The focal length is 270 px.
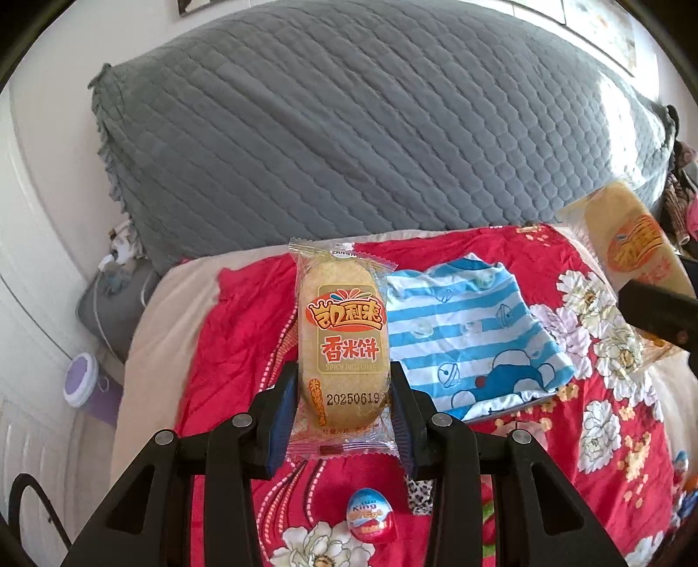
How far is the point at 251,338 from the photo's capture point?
434mm

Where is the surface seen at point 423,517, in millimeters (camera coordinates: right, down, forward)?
(95, 267, 239)

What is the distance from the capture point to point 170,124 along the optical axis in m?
0.390

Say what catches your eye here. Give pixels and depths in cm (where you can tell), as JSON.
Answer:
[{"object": "red floral blanket", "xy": [244, 349], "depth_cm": 41.8}, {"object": "chocolate egg", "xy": [371, 515], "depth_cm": 22.4}, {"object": "blue striped cartoon shirt", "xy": [471, 332], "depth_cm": 39.6}, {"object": "purple tub", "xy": [81, 380]}]

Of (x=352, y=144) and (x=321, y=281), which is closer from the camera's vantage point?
(x=321, y=281)

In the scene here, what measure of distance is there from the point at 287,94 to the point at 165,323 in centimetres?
54.1

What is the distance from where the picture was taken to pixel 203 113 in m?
0.397

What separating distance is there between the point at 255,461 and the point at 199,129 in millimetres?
600

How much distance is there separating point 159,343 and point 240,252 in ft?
0.958

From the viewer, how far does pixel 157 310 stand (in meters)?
0.522

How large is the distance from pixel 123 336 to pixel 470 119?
1.073 metres

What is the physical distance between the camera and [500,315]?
388mm

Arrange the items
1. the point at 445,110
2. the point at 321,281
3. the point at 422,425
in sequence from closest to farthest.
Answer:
the point at 422,425, the point at 321,281, the point at 445,110

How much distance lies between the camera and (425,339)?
1.325 feet

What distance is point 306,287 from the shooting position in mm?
130

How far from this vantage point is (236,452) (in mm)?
61

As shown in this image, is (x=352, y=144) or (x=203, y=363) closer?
(x=203, y=363)

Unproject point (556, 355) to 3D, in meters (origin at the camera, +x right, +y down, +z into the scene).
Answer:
(0.286, 0.077, 0.278)
